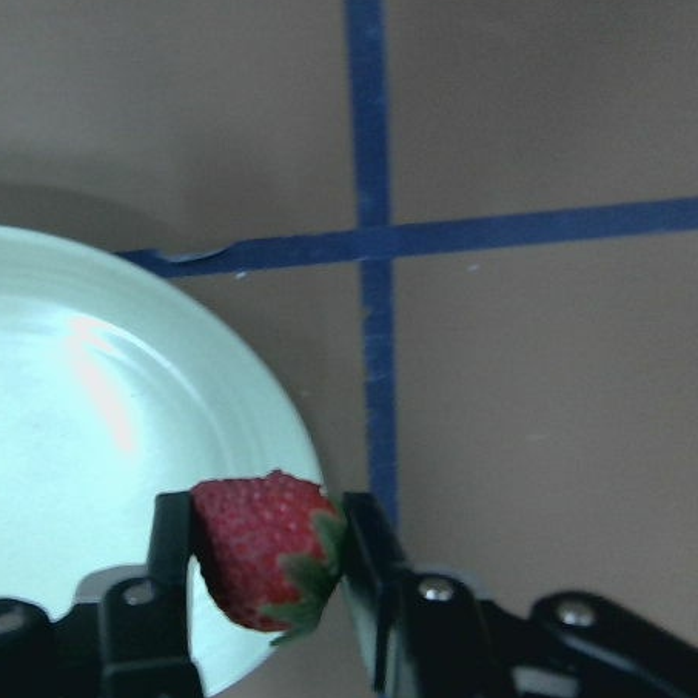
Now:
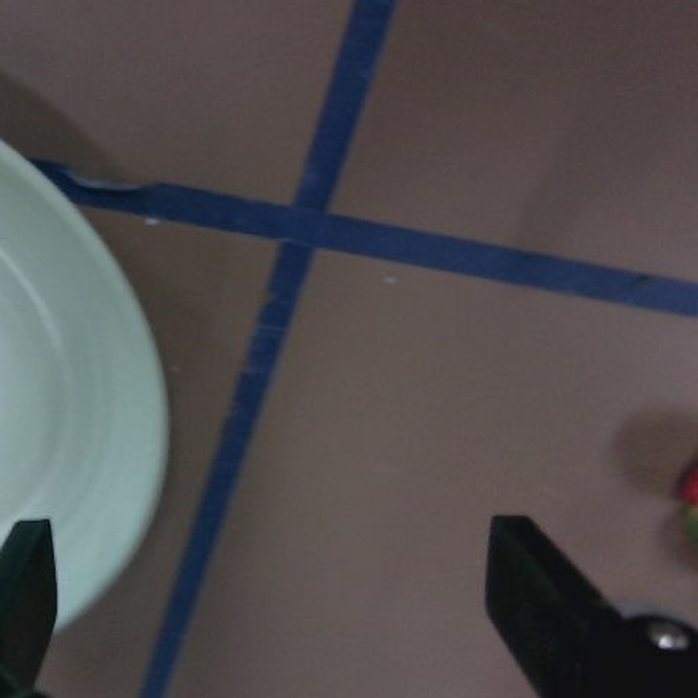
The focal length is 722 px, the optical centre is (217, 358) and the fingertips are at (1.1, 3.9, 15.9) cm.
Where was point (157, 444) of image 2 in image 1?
[310, 462]
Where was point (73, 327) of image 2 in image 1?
[207, 380]
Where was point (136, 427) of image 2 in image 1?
[290, 452]
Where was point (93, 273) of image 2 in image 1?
[207, 333]
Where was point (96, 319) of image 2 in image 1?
[221, 370]
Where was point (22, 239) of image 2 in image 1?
[142, 319]
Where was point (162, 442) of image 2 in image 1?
[314, 460]
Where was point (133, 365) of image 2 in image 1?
[266, 400]
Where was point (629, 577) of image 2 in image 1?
out of view
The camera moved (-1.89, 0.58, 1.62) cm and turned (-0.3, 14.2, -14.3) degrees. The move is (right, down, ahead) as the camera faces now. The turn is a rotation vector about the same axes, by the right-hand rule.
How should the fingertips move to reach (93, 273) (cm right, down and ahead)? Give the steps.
Match in image 1: (207, 333)
Lens distortion: small
Without the rotation = (207, 333) rotated by (0.3, -14.2, 14.3) degrees = (33, 304)
Disparity in x = 33 - 93 = -60 px
Pixels from centre = 33 - 217 = -184 px
Depth = (focal length * move right - pixels from centre * move ahead) / disparity = (722 * (-1.89) - (-184) * 1.62) / (-60) = (-1364.58 - (-298.08)) / (-60) = -1066.5 / (-60) = 17.8 cm
Right of the camera = (x - centre x) * depth / focal length = (93 - 217) * 17.8 / 722 = -3.1 cm
Down from the camera = (y - centre y) * depth / focal length = (273 - 358) * 17.8 / 722 = -2.1 cm
Offset = (right, down, depth) - fingertips = (-3.1, -2.1, 17.8) - (1.1, 3.9, 15.9) = (-4.2, -6.0, 1.9) cm
If I closed now, would that point be between the fingertips? no
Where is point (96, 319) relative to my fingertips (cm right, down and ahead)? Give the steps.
Match in image 1: (221, 370)
Lens distortion: small
Without the rotation = (221, 370) rotated by (0.3, -14.2, 14.3) degrees = (38, 344)
Disparity in x = 38 - 96 = -58 px
Pixels from centre = 38 - 217 = -179 px
Depth = (focal length * move right - pixels from centre * move ahead) / disparity = (722 * (-1.89) - (-179) * 1.62) / (-58) = (-1364.58 - (-289.98)) / (-58) = -1074.6 / (-58) = 18.5 cm
Right of the camera = (x - centre x) * depth / focal length = (96 - 217) * 18.5 / 722 = -3.1 cm
Down from the camera = (y - centre y) * depth / focal length = (319 - 358) * 18.5 / 722 = -1.0 cm
Offset = (right, down, depth) - fingertips = (-3.1, -1.0, 18.5) - (1.1, 3.9, 15.9) = (-4.2, -4.9, 2.6) cm
If I closed now, would that point be between the fingertips? no
